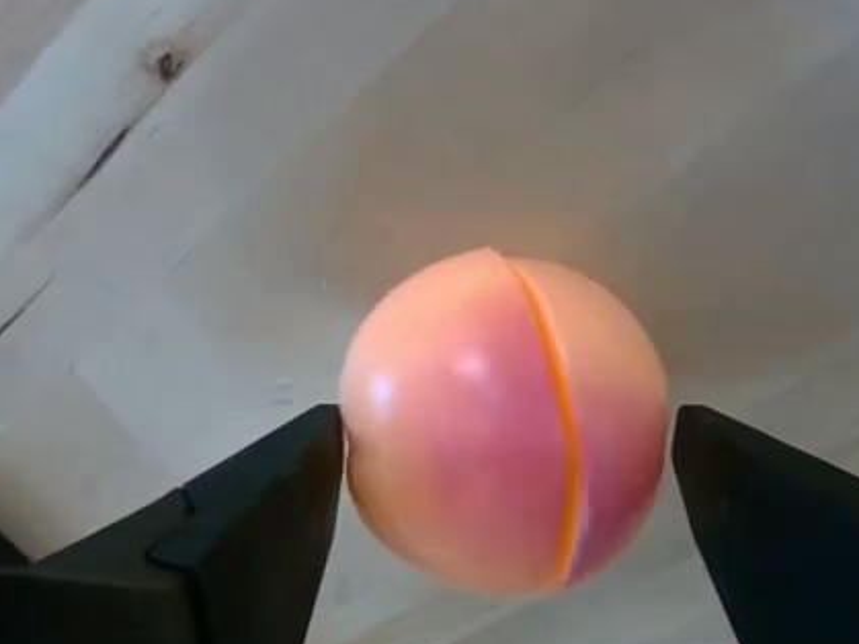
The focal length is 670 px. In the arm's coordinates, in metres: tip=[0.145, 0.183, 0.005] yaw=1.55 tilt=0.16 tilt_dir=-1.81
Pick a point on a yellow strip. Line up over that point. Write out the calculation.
Yellow strip: at (554, 355)
Where the gripper would land: (523, 441)
Gap right in the image ≈ 0.005 m
Gap up in the image ≈ 0.018 m
Image right, in the arm's axes = (cos(yaw), sin(yaw)) = (cos(1.55), sin(1.55)) = (0.021, 1.000)
Image up, in the arm's axes = (-sin(yaw), cos(yaw)) = (-1.000, 0.021)
Move = gap right × image right + gap up × image up = 0.005 × (0.021, 1.000) + 0.018 × (-1.000, 0.021) = (-0.018, 0.005) m
Goal = tip + move = (0.145, 0.183) + (-0.018, 0.005) = (0.127, 0.188) m
Length of the move = √((-0.018)² + 0.005²) = 0.019 m
Lined up already (within 0.02 m)? 0.019 < 0.02, so yes
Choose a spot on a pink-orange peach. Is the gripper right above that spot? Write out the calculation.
Pink-orange peach: at (505, 378)
Where the gripper would land: (523, 441)
Gap right in the image ≈ -0.001 m
Gap up in the image ≈ 0.016 m
Image right, in the arm's axes = (cos(yaw), sin(yaw)) = (cos(1.55), sin(1.55)) = (0.021, 1.000)
Image up, in the arm's axes = (-sin(yaw), cos(yaw)) = (-1.000, 0.021)
Move = gap right × image right + gap up × image up = -0.001 × (0.021, 1.000) + 0.016 × (-1.000, 0.021) = (-0.016, -0.001) m
Goal = tip + move = (0.145, 0.183) + (-0.016, -0.001) = (0.129, 0.182) m
Length of the move = √((-0.016)² + (-0.001)²) = 0.016 m
Lined up (within 0.02 m)? 0.016 < 0.02, so yes
